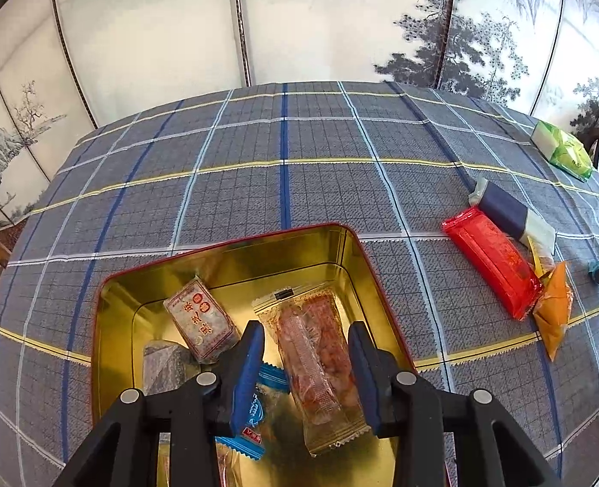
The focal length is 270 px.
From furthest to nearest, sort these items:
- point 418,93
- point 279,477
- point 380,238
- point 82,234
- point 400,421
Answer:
1. point 418,93
2. point 82,234
3. point 380,238
4. point 279,477
5. point 400,421

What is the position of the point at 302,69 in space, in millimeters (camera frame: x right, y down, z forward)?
(5, -431, 554)

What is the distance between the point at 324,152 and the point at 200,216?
0.503 ft

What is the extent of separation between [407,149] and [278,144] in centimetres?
15.9

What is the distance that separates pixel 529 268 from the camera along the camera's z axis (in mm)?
173

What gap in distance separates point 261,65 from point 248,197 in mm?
488

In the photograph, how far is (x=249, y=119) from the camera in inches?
13.90

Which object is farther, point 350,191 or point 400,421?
point 350,191

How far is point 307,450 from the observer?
12.3 cm

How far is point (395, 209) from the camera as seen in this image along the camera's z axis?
234 mm

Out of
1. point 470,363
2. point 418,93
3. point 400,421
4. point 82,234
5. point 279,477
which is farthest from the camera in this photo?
point 418,93

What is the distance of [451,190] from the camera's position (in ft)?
0.820

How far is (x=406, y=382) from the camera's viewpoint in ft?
0.234

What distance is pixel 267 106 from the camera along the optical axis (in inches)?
14.90

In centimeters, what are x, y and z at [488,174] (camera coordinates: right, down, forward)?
(24.2, -9.4, 27.0)

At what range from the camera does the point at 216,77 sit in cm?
54.6

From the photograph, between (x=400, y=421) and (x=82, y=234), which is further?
(x=82, y=234)

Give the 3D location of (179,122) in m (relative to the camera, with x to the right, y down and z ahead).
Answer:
(-0.201, -0.205, 0.378)

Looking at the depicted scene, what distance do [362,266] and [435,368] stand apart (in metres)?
0.090

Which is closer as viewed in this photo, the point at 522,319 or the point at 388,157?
the point at 522,319

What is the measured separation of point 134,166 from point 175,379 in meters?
0.312

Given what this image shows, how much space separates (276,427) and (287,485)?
0.041 metres

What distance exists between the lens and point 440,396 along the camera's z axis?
0.064m
